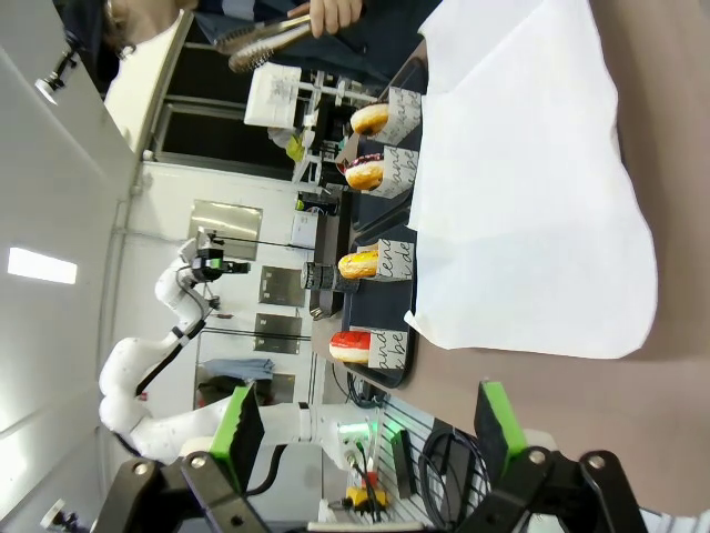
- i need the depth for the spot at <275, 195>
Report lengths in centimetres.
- Approx. 270 centimetres.
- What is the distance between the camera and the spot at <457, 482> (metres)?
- Approx. 0.55 metres.
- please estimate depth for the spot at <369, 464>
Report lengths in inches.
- Approx. 33 inches.
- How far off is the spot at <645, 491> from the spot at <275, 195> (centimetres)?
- Approx. 271 centimetres.
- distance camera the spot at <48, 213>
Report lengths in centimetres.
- Approx. 175 centimetres.
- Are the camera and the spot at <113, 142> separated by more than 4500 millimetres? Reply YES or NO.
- NO.
